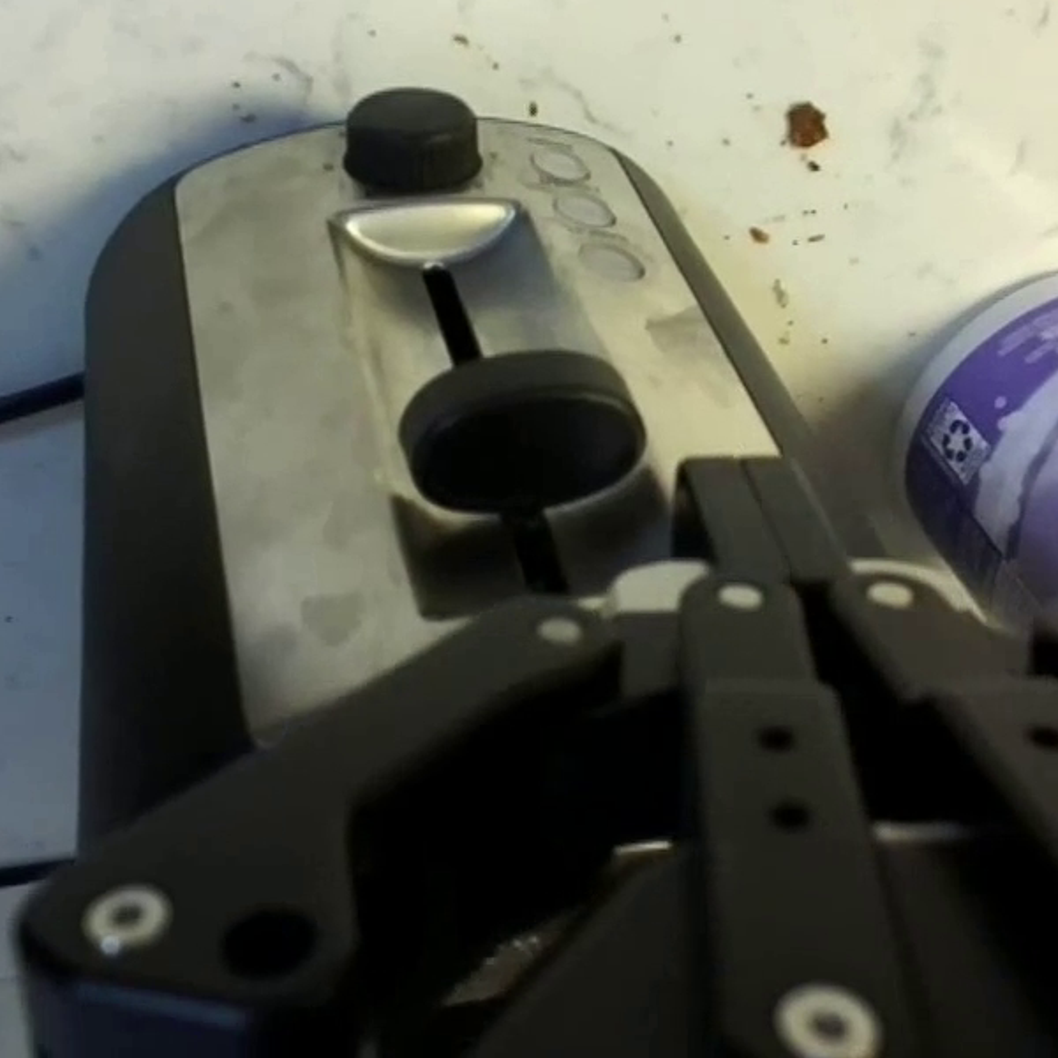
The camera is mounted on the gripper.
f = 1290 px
Operator: Confirm or deny: the round black knob at pixel <409, 131> is wider than 70 millimetres. (Y/N)
Robot: N
Operator: So how far away from us is the round black knob at pixel <409, 131> in this picture (millimeters)? No need to be exact. Don't use digits.
Robot: Two hundred sixty millimetres
